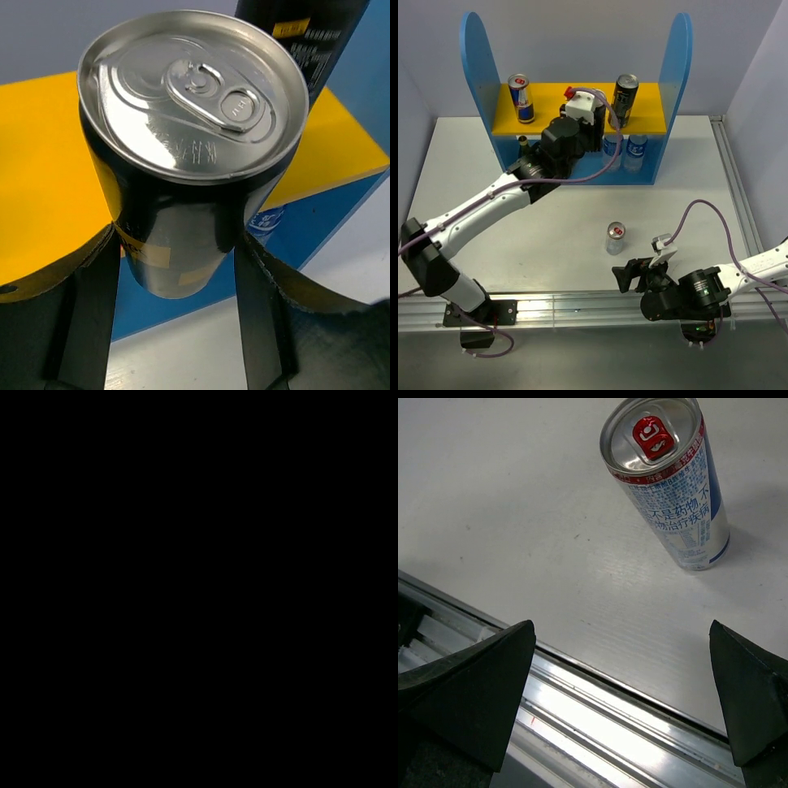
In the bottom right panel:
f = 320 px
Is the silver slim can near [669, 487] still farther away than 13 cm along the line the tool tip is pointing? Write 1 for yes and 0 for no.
0
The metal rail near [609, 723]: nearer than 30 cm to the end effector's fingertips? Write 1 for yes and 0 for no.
1
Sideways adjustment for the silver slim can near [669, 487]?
23 mm to the right, approximately.
